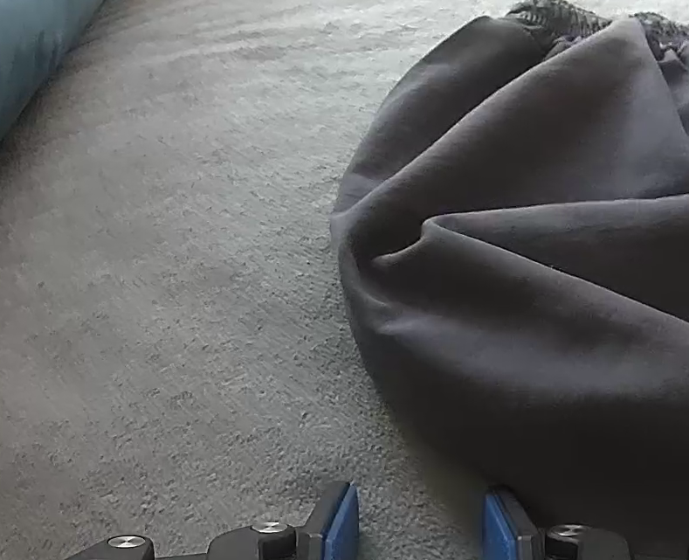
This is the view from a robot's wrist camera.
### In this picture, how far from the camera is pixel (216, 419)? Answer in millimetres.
The camera sees pixel (216, 419) at a depth of 174 mm.

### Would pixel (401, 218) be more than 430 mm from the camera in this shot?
No

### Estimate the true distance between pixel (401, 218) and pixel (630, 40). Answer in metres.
Taking depth into account, pixel (401, 218) and pixel (630, 40) are 0.131 m apart.

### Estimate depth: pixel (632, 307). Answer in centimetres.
Pixel (632, 307) lies at roughly 13.7 cm from the camera.

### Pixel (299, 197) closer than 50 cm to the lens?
Yes

